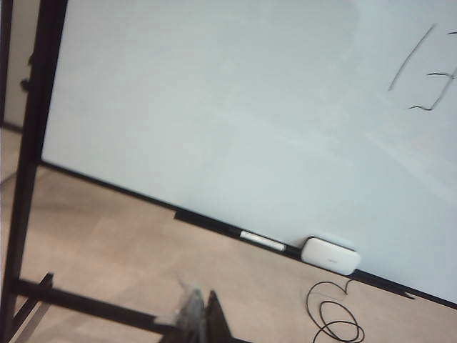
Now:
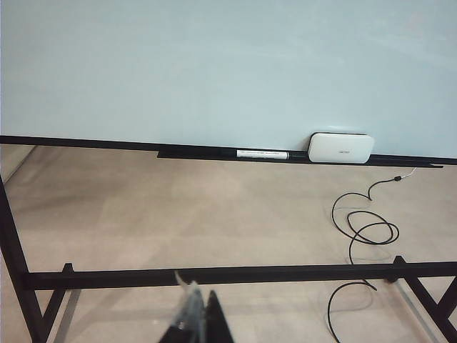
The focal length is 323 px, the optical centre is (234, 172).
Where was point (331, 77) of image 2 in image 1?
[337, 197]
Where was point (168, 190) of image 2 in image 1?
[161, 226]
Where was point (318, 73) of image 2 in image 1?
[328, 190]
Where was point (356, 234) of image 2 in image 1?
[325, 325]
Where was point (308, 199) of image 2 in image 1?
[288, 274]
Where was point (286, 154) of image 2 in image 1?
[283, 247]
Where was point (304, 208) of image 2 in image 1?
[282, 283]
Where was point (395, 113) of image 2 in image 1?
[384, 241]
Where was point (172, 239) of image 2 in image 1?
[150, 277]
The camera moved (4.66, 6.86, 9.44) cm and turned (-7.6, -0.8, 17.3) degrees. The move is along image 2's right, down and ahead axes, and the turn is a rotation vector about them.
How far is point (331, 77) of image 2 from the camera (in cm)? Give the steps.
In image 1: (337, 197)
Lens distortion: small
Without the rotation = (337, 197) rotated by (7.6, 0.8, -17.3) degrees = (339, 122)
Disparity in y = 122 - 77 = 45 px
Pixels from centre = 122 - 172 = -50 px
Depth = (focal length · move down - pixels from centre · move ahead) / disparity = (323 · 6.86 - (-50) · 9.44) / 45 = (2215.78 - (-472)) / 45 = 2687.78 / 45 = 59.7 cm
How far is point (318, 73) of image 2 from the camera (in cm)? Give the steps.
In image 1: (328, 190)
Lens distortion: small
Without the rotation = (328, 190) rotated by (7.6, 0.8, -17.3) degrees = (328, 118)
Disparity in y = 118 - 73 = 45 px
Pixels from centre = 118 - 172 = -54 px
Depth = (focal length · move down - pixels from centre · move ahead) / disparity = (323 · 6.86 - (-54) · 9.44) / 45 = (2215.78 - (-509.76)) / 45 = 2725.54 / 45 = 60.6 cm
